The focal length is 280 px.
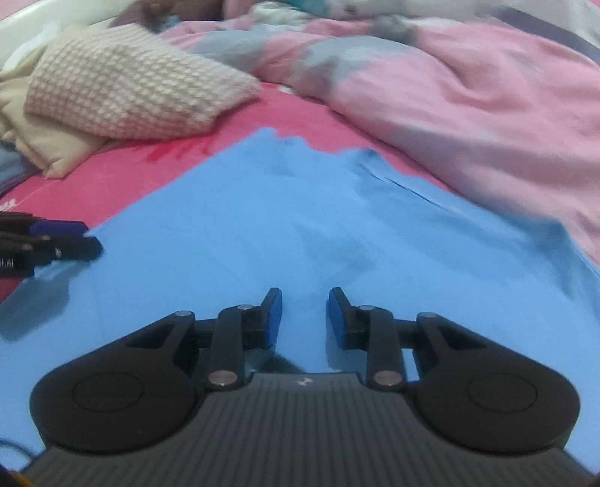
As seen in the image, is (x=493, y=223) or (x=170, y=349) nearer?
(x=170, y=349)

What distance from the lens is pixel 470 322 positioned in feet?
0.47

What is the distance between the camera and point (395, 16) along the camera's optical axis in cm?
34.6

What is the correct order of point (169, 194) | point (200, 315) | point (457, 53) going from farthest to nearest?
point (457, 53), point (169, 194), point (200, 315)

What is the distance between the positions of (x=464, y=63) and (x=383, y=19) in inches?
7.69

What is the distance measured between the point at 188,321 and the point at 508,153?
10.23 inches

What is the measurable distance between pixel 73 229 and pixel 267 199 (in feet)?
0.60

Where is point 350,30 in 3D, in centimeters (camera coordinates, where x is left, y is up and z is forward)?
(-8.0, 34.5, 39.6)

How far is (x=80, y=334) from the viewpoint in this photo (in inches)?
5.09

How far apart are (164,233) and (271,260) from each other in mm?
87

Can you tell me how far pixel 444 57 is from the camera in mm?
275

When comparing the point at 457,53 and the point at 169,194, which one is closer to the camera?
the point at 169,194

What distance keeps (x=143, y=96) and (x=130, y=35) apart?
185mm

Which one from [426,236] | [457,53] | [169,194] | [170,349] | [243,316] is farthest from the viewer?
[457,53]

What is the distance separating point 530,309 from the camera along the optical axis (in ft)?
0.47

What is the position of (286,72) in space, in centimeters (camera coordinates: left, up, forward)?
(3.0, 26.3, 42.1)

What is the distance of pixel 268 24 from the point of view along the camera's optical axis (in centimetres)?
48.5

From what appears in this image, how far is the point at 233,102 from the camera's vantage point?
1.089 ft

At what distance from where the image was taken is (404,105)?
0.835ft

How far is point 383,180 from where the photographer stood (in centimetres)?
23.8

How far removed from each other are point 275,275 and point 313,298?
2.8 centimetres

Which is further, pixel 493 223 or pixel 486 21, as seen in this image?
pixel 486 21

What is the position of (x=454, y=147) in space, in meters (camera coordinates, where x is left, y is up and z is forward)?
(-0.135, 0.072, 0.219)
